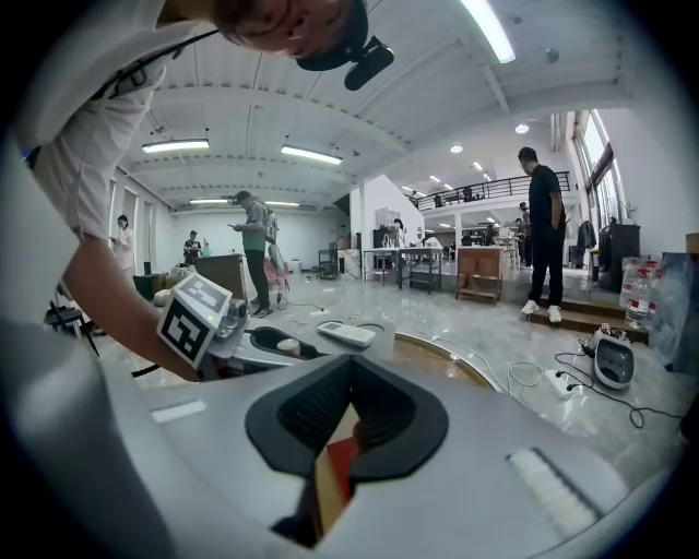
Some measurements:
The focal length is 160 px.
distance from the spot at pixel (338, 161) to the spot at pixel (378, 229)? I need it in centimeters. 186
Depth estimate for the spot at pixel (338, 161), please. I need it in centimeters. 284
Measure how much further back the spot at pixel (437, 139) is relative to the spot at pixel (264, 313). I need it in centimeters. 35
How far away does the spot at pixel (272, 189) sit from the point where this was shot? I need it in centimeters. 453
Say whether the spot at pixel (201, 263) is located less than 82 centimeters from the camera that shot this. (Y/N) N
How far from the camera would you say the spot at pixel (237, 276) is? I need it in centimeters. 162
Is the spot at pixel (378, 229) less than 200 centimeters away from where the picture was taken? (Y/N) N
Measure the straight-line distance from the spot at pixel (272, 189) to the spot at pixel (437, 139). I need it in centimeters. 463
